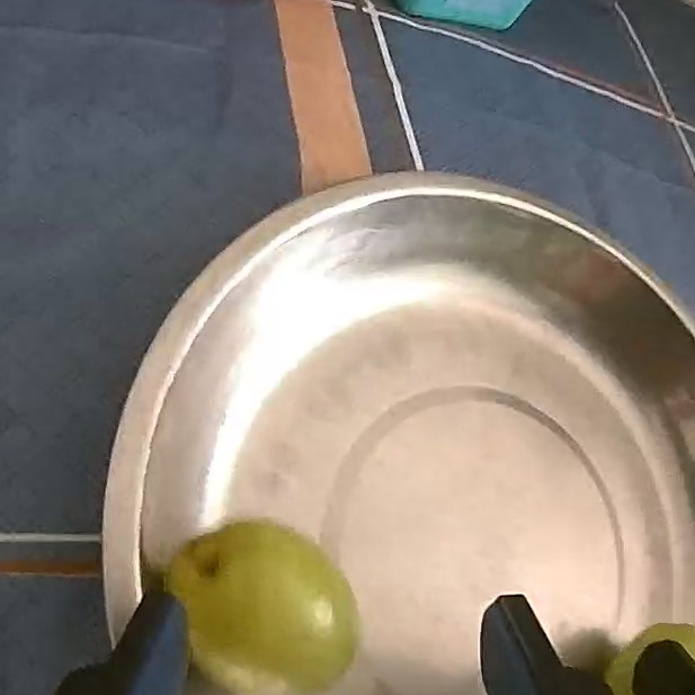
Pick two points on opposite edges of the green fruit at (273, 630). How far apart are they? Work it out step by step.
Real size ≈ 3.7 cm
Edge pixels: (234, 523), (296, 690)
Size in the image = √((296 - 234)² + (690 - 523)²) = 178 px
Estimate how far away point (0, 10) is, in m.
0.20
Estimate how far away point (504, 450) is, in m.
0.22
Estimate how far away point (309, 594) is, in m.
0.13
